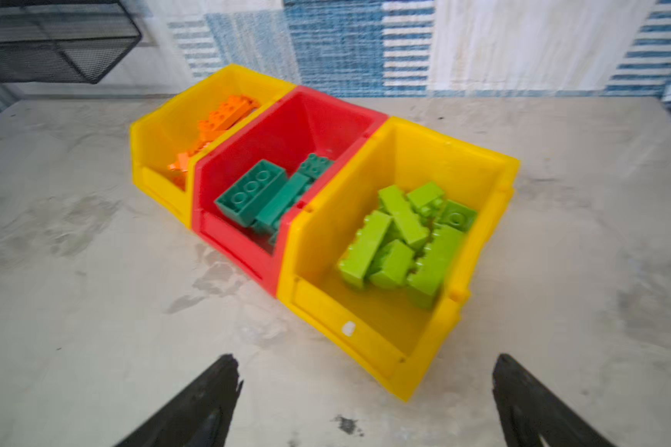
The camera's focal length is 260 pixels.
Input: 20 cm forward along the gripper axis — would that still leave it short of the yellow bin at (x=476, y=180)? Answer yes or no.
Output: No
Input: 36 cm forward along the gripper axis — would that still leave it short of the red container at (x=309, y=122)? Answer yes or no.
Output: No
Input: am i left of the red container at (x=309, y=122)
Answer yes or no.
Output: No
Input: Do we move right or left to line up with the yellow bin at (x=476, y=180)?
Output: right
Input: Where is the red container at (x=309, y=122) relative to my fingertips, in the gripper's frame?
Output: 6.4 cm left / 5.2 cm up / 27.3 cm forward
